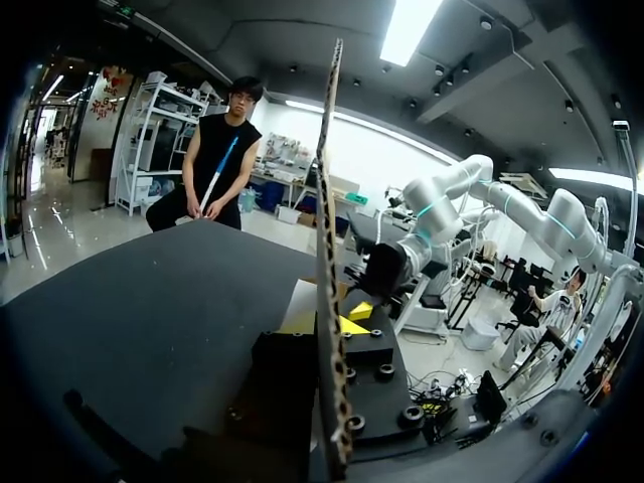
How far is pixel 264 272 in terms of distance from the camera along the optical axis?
19.95 inches

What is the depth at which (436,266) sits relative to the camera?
1.32m

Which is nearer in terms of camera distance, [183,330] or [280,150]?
[183,330]

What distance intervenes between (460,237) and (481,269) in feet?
1.33

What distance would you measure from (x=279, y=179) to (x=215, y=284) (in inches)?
165.79

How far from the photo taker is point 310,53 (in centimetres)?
295.1

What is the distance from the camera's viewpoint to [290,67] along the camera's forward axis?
3.68 metres

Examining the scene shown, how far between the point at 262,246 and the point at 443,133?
5.00 metres

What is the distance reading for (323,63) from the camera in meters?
3.28

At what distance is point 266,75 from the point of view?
3864 millimetres

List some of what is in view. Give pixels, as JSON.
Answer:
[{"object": "panel", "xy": [328, 232]}]

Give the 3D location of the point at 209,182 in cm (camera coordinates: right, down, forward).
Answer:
(-70.2, -33.0, 114.8)

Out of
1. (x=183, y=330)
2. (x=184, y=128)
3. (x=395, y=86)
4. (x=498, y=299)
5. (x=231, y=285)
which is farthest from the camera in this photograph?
(x=498, y=299)

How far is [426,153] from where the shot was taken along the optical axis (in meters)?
4.53

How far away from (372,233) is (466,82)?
251.6 centimetres

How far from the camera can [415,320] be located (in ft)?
5.34

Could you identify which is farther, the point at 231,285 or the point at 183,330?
the point at 231,285

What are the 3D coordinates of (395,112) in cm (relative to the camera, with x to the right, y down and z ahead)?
(158.1, -271.9, 390.3)
